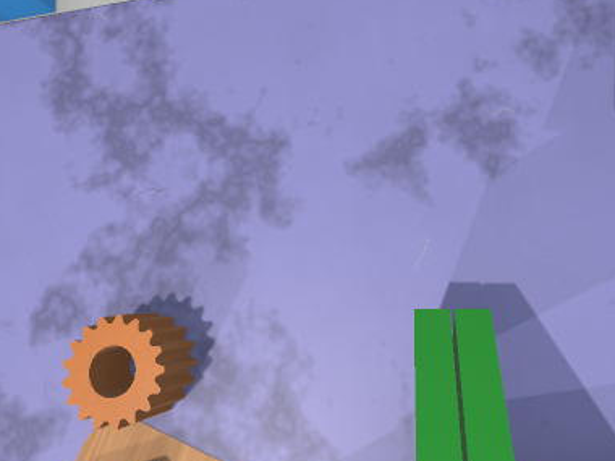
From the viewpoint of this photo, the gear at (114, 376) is 6.8 inches away.
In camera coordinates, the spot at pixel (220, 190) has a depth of 7.1 inches.
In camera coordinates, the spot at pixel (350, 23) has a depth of 6.8 inches.
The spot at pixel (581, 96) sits 5.9 inches from the camera.
